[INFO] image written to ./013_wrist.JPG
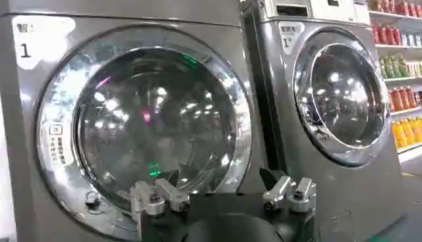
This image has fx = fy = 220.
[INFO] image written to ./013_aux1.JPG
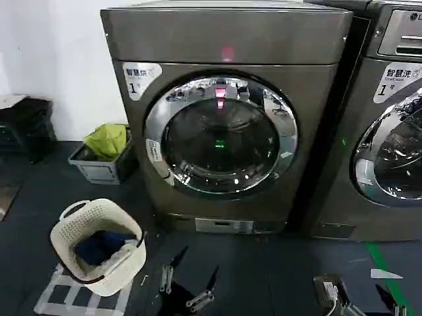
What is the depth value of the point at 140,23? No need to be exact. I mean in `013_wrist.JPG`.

about 23 in

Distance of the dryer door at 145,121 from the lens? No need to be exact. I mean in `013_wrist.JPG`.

about 24 in

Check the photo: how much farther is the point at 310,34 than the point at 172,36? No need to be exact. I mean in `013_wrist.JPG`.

about 7 in

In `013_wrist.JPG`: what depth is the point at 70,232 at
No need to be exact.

about 19 in

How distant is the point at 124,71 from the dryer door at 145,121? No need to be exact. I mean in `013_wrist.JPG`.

about 6 in

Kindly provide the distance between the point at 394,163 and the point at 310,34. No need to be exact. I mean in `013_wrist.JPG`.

about 30 in

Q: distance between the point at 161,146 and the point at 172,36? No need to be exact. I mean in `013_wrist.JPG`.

about 13 in

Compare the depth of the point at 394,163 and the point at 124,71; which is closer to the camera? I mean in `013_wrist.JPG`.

the point at 124,71

